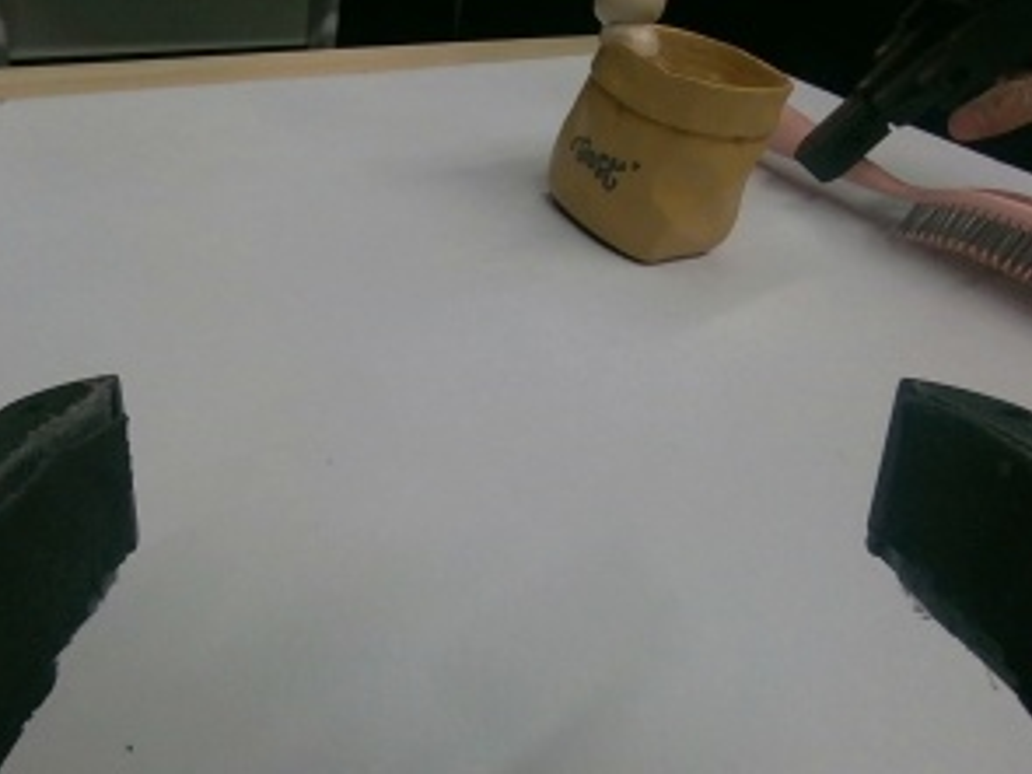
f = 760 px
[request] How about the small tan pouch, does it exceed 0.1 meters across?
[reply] No.
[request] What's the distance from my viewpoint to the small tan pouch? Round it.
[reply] 0.28 meters.
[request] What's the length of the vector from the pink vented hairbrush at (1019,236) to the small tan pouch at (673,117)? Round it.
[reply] 0.21 meters.
